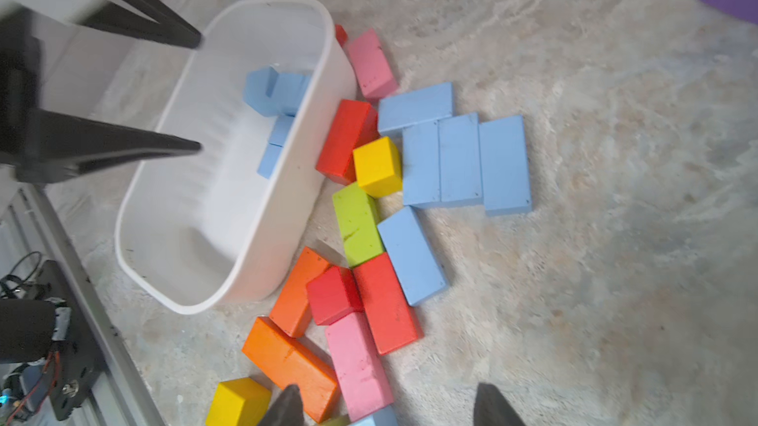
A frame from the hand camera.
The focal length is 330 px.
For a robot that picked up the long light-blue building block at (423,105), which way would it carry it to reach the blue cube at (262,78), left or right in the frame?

Left.

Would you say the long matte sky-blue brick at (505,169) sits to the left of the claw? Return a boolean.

False

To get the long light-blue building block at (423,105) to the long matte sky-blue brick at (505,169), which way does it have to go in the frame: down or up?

Down.

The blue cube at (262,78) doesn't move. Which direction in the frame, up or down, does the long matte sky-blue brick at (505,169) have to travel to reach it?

Up.

